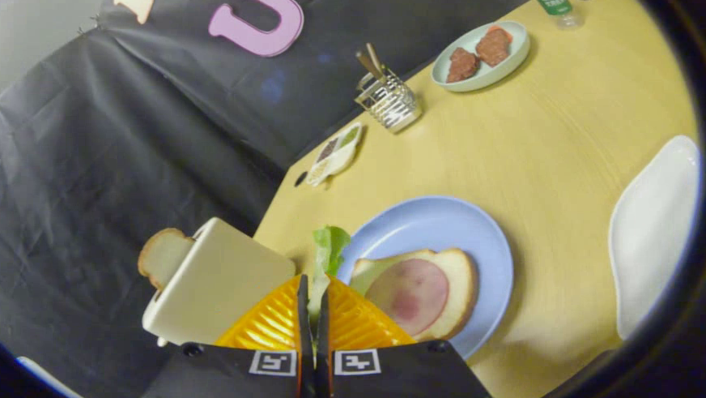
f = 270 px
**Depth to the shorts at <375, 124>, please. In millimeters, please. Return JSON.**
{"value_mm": null}

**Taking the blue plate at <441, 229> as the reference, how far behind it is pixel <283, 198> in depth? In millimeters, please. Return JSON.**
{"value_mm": 508}

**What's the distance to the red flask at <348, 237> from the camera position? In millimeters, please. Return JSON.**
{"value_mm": null}

